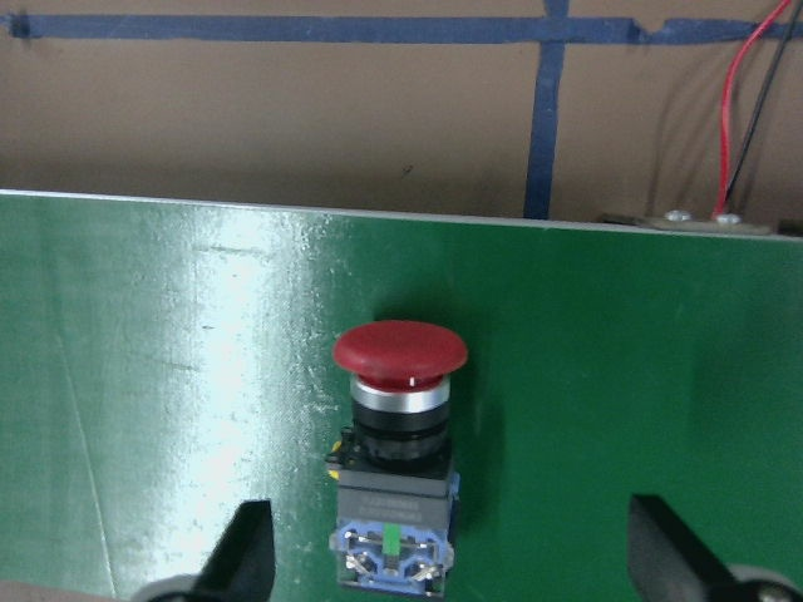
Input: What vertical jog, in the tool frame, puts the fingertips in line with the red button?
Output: up: 42 mm
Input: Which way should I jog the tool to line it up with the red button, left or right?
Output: left
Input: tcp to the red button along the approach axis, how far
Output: 10 mm
